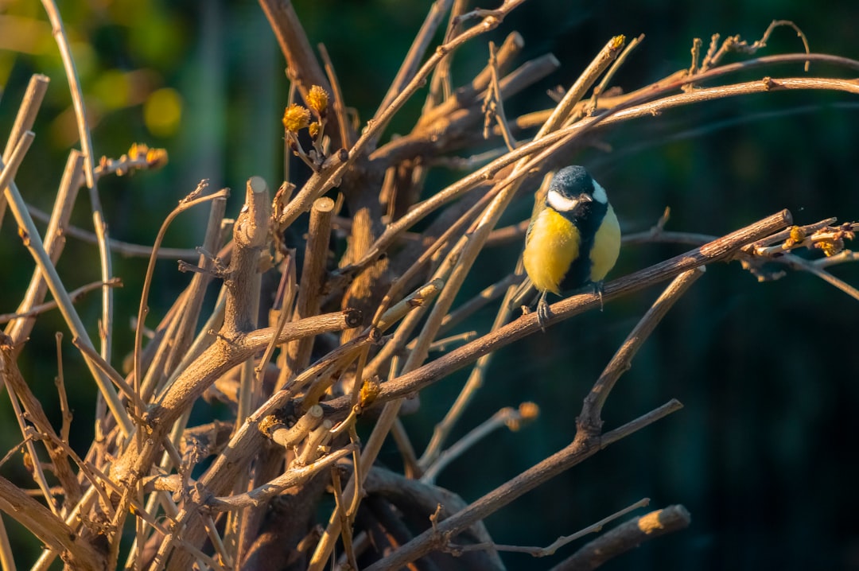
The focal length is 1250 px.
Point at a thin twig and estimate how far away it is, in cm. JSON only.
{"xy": [512, 491], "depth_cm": 72.5}
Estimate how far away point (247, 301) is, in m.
0.649
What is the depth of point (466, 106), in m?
0.945
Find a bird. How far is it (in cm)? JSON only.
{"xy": [570, 237], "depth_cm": 83.4}
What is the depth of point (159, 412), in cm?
66.1
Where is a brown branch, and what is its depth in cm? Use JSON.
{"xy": [572, 310], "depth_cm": 66.7}
